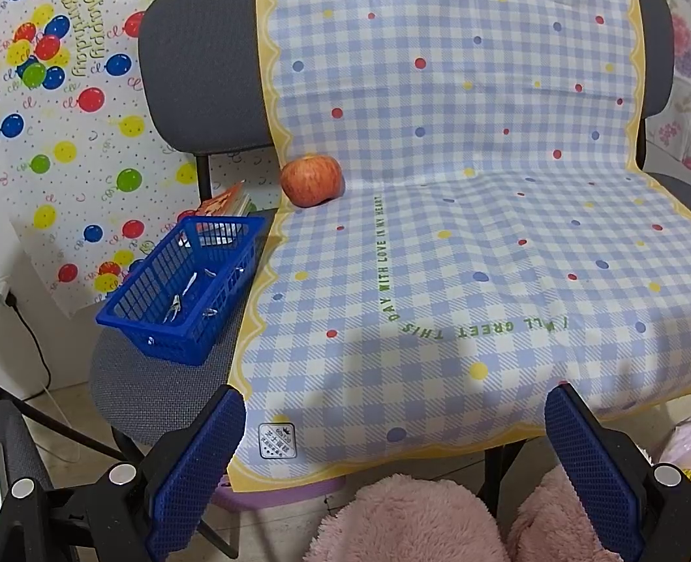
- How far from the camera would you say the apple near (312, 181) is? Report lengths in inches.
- 19.8 inches.
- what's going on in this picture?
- a gripper is facing some dark chairs partly covered by a checked cloth, with an apple on the cloth and a blue basket beside it.
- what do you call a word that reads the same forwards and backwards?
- a palindrome
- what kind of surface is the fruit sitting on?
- it's on a blue and white checked cloth with colorful dots, draped over dark grey chairs.
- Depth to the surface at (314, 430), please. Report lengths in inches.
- 11.2 inches.
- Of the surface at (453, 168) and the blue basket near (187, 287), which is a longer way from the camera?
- The surface at (453, 168).
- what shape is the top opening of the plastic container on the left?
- roughly rectangular
